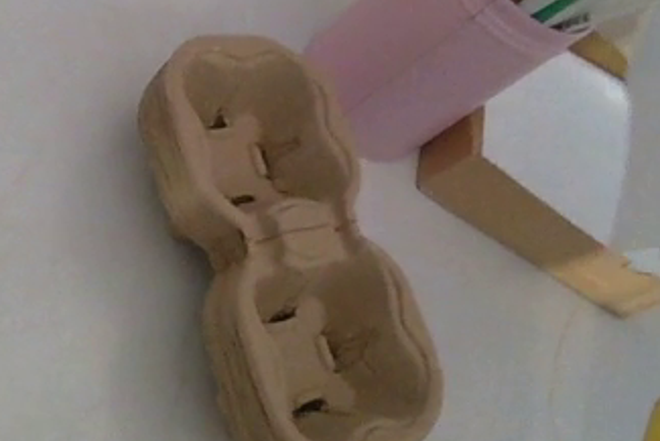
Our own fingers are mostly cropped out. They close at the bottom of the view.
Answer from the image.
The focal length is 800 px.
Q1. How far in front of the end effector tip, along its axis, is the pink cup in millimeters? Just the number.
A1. 362

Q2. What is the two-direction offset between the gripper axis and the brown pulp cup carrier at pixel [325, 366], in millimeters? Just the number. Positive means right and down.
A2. [40, 203]

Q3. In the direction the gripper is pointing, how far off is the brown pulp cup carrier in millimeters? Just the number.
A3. 243

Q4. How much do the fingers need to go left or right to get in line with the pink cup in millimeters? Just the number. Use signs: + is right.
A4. 106

